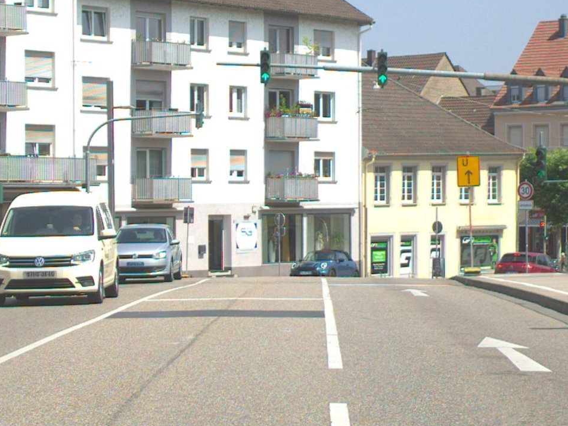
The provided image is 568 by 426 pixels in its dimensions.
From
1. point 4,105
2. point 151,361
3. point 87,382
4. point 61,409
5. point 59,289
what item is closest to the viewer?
point 61,409

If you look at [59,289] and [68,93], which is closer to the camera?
[59,289]

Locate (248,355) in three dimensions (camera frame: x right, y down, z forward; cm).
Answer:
(-33, 129, 1855)

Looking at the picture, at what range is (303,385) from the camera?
1535cm

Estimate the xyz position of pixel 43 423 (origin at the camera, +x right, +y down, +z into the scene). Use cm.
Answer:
(-151, 132, 1287)

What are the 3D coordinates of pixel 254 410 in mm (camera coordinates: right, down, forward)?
(-193, 1299, 13536)

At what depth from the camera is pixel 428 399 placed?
14494mm

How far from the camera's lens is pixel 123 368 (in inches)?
670

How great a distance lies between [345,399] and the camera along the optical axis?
566 inches

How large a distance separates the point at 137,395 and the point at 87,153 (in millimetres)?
65646

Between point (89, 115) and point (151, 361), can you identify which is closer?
point (151, 361)

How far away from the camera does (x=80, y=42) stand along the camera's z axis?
79.3 m

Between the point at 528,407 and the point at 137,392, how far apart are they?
9.21 feet

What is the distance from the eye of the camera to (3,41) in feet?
249

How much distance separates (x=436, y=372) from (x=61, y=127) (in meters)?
62.6

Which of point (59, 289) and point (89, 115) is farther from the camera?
point (89, 115)

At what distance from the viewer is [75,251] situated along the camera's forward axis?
104 feet

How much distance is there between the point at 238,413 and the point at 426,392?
2169 mm

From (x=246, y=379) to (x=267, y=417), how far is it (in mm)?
2919

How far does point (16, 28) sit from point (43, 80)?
2.22m

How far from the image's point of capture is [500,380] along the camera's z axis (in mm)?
16245

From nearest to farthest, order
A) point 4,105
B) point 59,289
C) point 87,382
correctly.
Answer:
point 87,382 → point 59,289 → point 4,105

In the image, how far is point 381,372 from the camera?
16.7 meters
